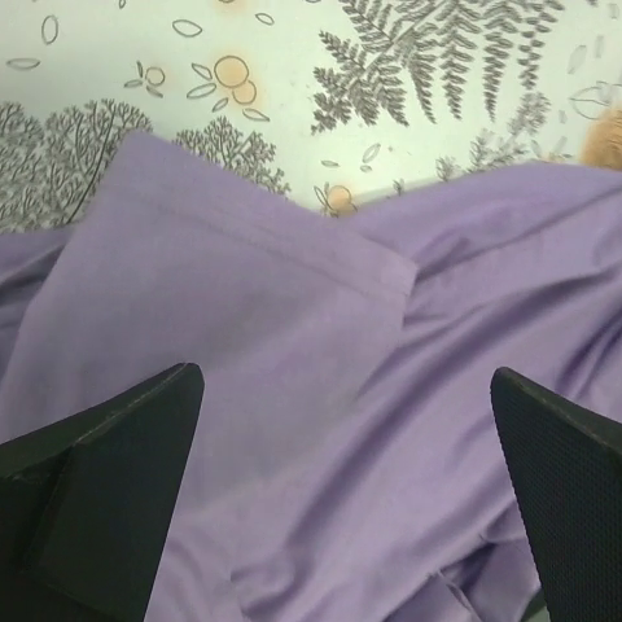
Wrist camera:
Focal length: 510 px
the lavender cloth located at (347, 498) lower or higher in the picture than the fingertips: lower
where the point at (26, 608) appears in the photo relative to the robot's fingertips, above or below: below
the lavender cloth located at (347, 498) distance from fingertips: 14.3 cm
